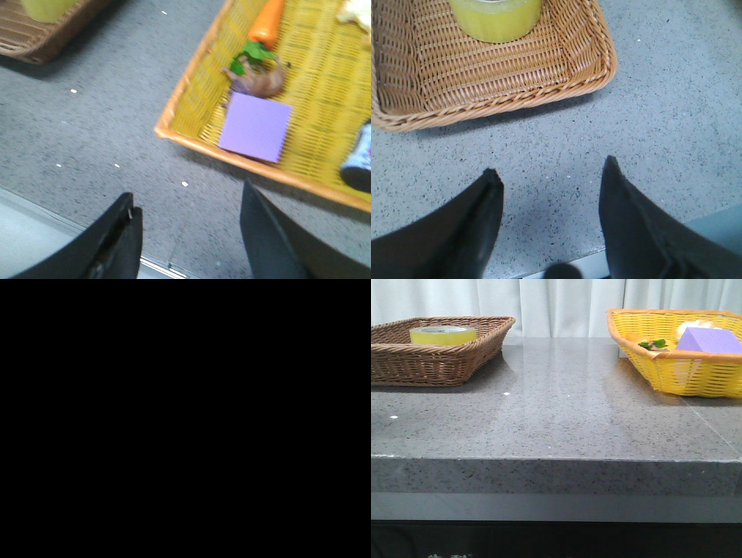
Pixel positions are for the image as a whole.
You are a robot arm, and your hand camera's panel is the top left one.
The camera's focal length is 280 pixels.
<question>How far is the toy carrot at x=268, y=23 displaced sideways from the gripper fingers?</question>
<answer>Right: 0.116m.</answer>
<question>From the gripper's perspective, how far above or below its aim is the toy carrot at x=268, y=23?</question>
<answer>Up: 0.072m.</answer>
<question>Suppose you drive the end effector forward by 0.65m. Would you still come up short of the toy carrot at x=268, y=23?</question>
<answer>No.</answer>
